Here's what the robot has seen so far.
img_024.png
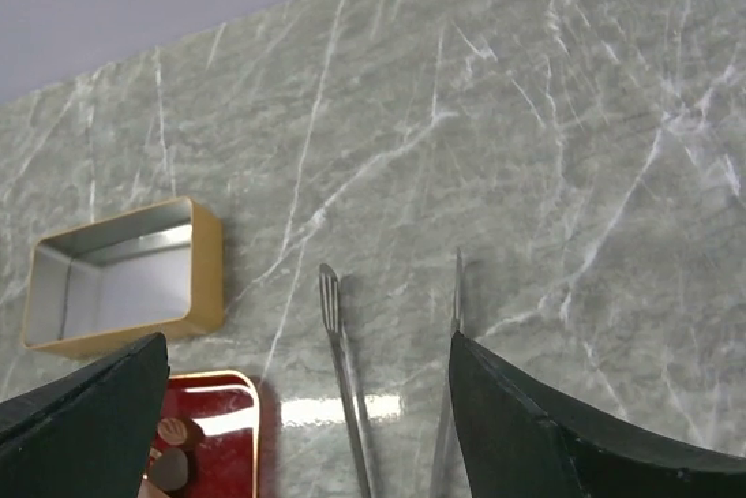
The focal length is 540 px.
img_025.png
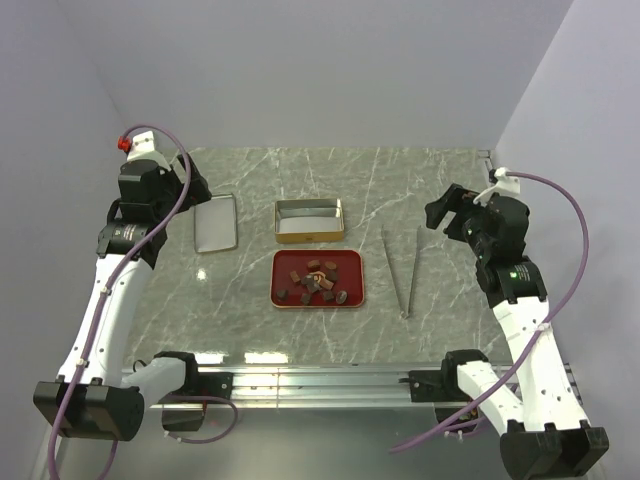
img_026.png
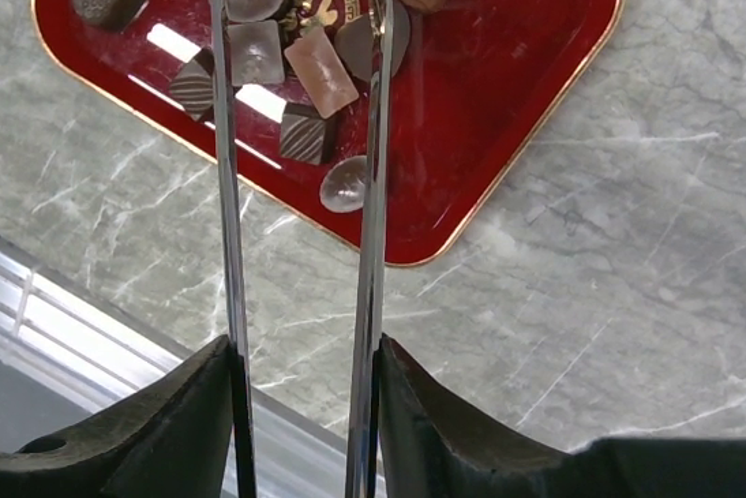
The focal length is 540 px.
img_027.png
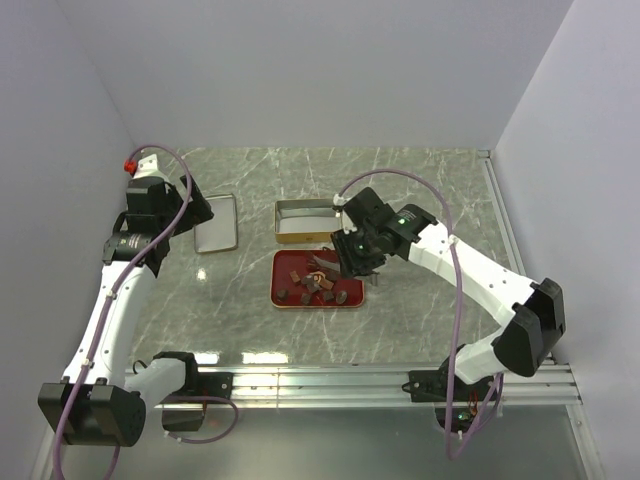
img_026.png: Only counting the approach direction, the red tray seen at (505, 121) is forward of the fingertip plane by 0.142 m.
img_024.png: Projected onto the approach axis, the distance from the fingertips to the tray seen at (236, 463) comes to 0.084 m.
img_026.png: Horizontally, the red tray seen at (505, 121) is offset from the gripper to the right.
